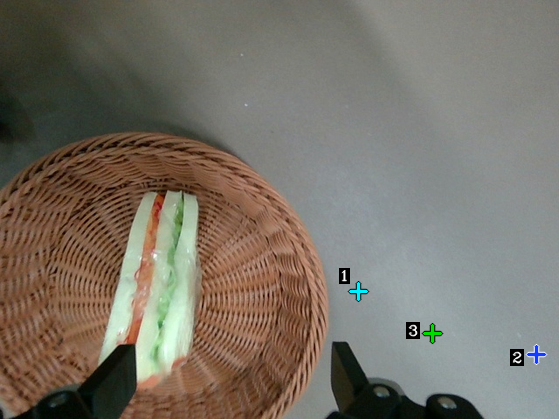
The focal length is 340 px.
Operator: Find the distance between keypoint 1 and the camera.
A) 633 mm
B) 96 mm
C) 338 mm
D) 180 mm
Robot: C
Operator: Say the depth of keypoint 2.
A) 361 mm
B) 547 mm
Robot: A
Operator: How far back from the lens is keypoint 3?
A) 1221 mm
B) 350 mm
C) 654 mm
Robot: B
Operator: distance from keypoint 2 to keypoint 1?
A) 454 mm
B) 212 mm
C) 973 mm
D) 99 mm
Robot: B
